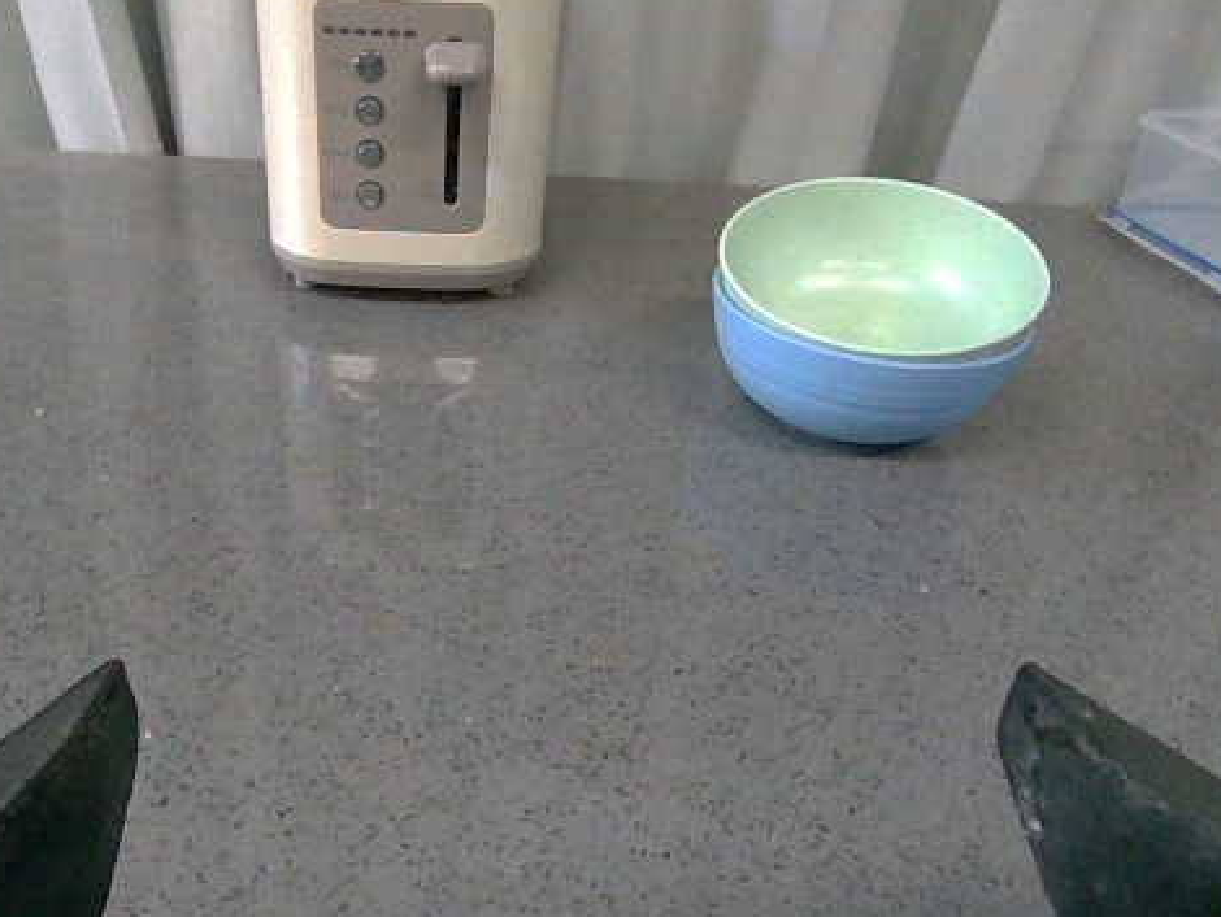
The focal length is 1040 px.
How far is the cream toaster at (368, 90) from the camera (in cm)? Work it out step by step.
Real span ~ 14.2 cm
Edges: (263, 86), (551, 97)
Span in the image = sqrt((551 - 263)**2 + (97 - 86)**2) = 288 px
Depth = focal length * real span / span in the image = 1040 * 14.2 / 288 = 51.3 cm
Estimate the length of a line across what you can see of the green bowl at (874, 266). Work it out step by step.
Real span ~ 13.2 cm
Edges: (722, 249), (1047, 285)
Span in the image = sqrt((1047 - 722)**2 + (285 - 249)**2) = 327 px
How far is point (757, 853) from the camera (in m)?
0.272
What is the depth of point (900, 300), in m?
0.494
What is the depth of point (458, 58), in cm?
47.5
